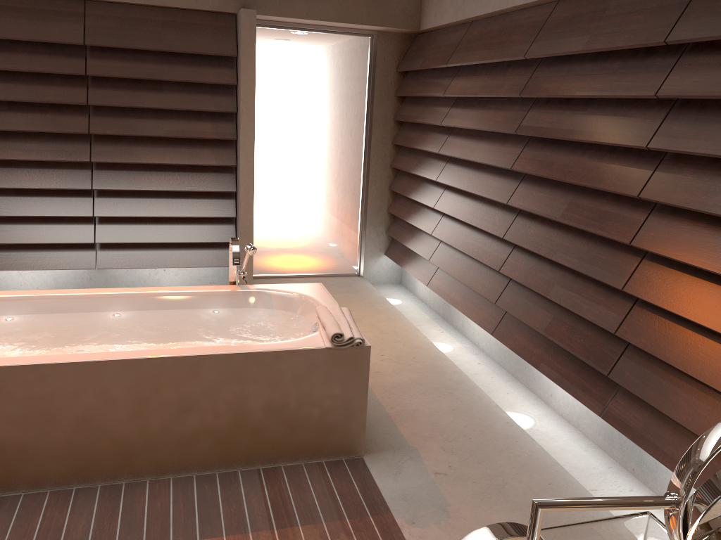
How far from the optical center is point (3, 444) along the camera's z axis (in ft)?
7.22

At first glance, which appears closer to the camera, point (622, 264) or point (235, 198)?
point (622, 264)

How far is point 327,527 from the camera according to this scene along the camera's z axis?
7.12 feet

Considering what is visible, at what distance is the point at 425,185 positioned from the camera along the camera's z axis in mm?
4628

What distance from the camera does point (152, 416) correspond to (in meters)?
2.33

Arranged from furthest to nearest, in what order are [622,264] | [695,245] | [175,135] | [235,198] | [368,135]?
[368,135] → [235,198] → [175,135] → [622,264] → [695,245]

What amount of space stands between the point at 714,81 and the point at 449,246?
2302 mm

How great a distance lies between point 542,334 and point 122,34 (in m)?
3.28

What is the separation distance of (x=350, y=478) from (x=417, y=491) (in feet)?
0.88

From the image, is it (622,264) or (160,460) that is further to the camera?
(622,264)

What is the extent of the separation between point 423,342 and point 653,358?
1.67 metres

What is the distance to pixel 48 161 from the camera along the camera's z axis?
4.26 m

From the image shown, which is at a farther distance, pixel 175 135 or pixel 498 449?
pixel 175 135

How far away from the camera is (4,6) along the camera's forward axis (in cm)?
397

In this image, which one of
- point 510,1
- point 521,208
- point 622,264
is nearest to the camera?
point 622,264

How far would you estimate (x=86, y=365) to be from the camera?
7.25 feet

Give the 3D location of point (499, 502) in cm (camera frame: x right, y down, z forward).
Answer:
(53, 88, 237)

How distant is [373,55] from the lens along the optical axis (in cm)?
492

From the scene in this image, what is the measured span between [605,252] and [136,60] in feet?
10.8

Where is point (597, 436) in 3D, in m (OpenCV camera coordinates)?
(1.12, 0.79, 2.96)

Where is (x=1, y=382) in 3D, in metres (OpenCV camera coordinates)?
(-1.23, 0.39, 2.14)

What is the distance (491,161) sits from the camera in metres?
3.54

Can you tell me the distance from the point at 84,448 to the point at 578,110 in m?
2.52
